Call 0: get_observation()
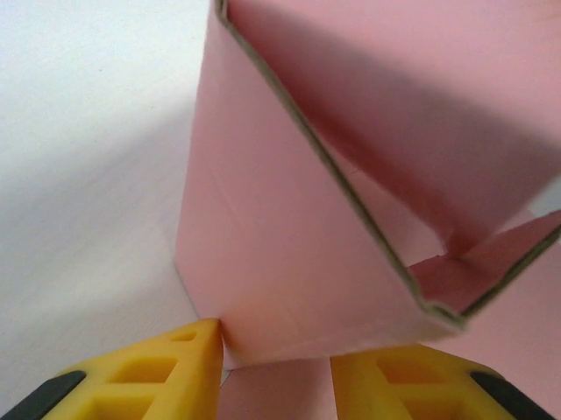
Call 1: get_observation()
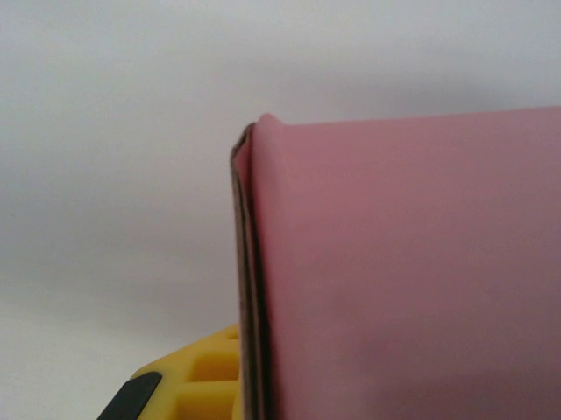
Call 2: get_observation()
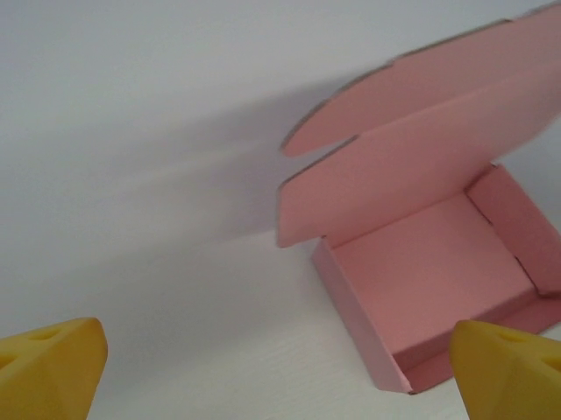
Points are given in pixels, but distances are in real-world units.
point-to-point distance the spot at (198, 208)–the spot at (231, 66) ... 14.8 centimeters
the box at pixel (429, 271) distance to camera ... 26.1 centimeters
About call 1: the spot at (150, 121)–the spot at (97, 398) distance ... 17.7 centimeters
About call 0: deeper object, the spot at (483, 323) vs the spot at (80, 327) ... the spot at (483, 323)
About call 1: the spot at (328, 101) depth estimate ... 25.6 centimeters
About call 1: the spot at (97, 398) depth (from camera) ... 19.5 centimeters
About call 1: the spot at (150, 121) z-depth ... 23.9 centimeters
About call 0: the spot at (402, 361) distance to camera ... 6.5 centimeters
